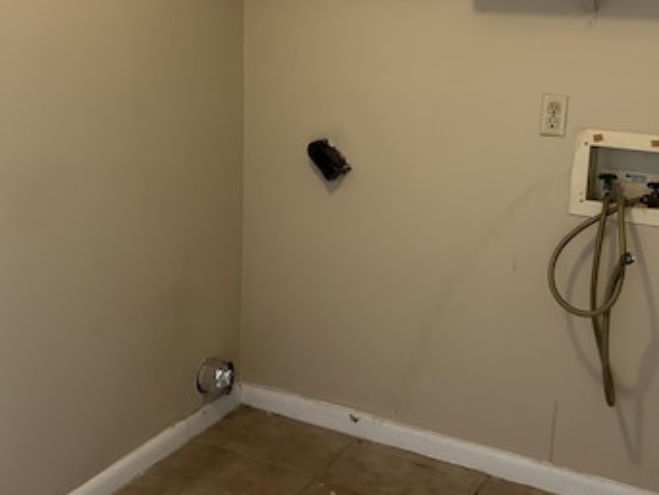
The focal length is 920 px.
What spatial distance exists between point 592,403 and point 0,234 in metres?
1.55

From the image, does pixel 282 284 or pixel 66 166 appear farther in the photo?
pixel 282 284

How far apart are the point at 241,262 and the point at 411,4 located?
97 centimetres

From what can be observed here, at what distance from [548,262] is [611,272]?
6.4 inches

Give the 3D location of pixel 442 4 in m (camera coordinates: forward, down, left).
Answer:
(2.38, -0.64, -0.30)

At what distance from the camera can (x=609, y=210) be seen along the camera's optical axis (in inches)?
89.6

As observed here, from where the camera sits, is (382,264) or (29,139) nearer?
(29,139)

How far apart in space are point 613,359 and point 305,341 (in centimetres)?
92

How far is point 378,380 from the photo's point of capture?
9.07 ft

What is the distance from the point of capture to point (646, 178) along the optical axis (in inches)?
89.2

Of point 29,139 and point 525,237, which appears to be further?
point 525,237

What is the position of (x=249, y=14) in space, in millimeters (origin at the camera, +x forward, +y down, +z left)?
(2656, -684, 235)

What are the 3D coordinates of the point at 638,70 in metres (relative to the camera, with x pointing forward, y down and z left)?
(2.20, -0.43, -0.75)

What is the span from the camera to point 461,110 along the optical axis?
2.43 meters

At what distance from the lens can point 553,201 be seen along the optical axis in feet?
7.80

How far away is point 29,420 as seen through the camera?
7.27ft

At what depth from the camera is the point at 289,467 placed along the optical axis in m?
2.68

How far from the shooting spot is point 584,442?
8.24 ft

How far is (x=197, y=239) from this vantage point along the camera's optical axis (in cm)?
266

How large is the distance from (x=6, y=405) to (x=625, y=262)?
151cm

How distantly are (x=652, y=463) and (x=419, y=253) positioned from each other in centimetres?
81
